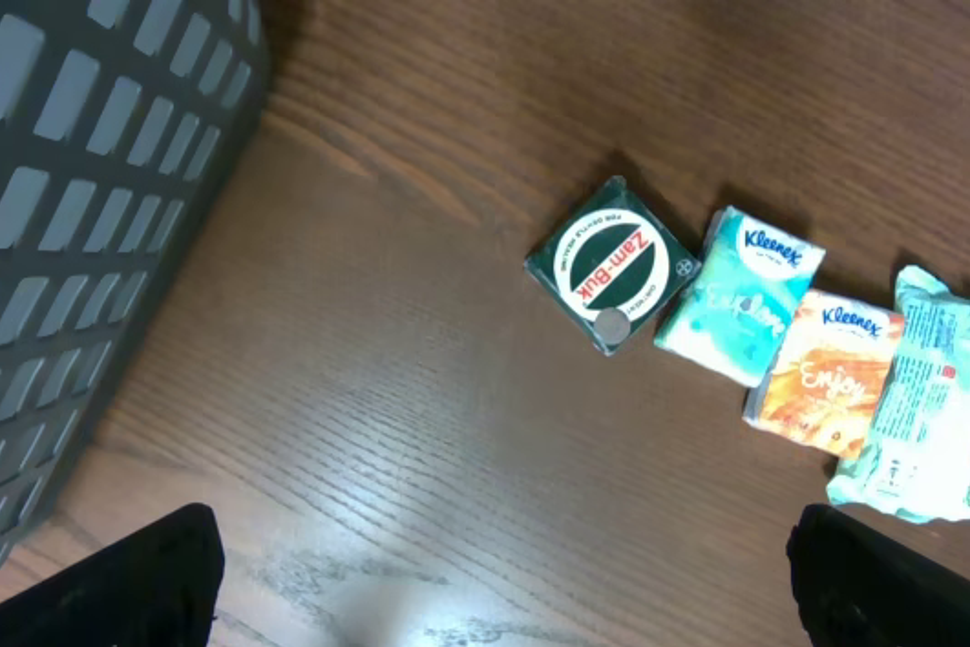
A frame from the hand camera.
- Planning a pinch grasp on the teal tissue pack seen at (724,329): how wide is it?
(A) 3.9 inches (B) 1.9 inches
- B
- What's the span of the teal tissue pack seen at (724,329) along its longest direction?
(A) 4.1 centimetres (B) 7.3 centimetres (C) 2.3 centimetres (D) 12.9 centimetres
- B
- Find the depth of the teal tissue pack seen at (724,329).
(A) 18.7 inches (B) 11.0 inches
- B
